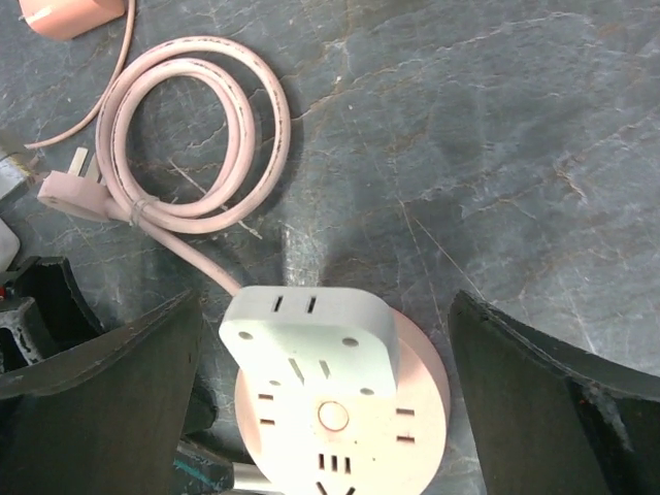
Prompt: If the fingertips moved straight toward the socket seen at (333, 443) and could travel 5cm, would they reach it? Return JSON.
Response: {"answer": false}

Prompt: Measured from the camera's view, what's the offset of the socket seen at (333, 443) from the white adapter seen at (308, 337) in left/right, up/down and forward/back? Report lengths in centimetres. Positive means right and down and forward. Return JSON.
Response: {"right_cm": 0.9, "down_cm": 5.7, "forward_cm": 4.1}

